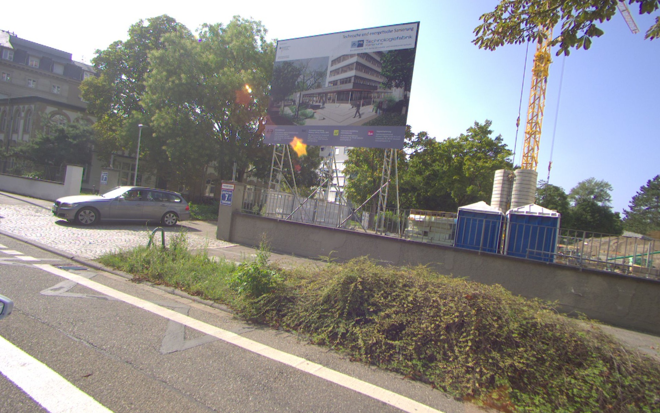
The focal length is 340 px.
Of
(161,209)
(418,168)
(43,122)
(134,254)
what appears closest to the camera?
(134,254)

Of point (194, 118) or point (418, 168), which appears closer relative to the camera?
point (194, 118)

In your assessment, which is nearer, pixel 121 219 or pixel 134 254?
pixel 134 254

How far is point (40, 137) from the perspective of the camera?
2707 cm

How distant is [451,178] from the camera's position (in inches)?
1267

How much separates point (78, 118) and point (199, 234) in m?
23.7

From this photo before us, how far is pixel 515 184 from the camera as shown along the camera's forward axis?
26700 mm

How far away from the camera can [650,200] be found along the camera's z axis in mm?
69116

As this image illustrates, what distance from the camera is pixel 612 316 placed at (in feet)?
22.2

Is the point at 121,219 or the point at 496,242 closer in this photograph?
the point at 496,242

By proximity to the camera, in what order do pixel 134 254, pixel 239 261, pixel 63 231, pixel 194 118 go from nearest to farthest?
pixel 134 254 → pixel 239 261 → pixel 63 231 → pixel 194 118

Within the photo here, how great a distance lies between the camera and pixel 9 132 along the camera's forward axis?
33863 millimetres

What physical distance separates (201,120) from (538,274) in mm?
19780

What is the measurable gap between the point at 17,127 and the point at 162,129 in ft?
82.0

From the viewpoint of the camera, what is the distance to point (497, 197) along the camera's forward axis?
90.6 ft

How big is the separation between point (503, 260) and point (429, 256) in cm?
165

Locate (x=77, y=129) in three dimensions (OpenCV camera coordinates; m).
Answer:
(-21.09, -6.90, 28.18)

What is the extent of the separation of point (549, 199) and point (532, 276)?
76.6 m

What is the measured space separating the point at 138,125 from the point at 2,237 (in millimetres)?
17278

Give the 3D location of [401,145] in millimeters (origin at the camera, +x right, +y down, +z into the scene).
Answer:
(1976, -1913, 9544)

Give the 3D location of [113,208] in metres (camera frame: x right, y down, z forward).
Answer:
(-7.67, -0.24, 11.95)

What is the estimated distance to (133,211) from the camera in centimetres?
1245

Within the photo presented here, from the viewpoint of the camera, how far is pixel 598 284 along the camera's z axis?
690 cm
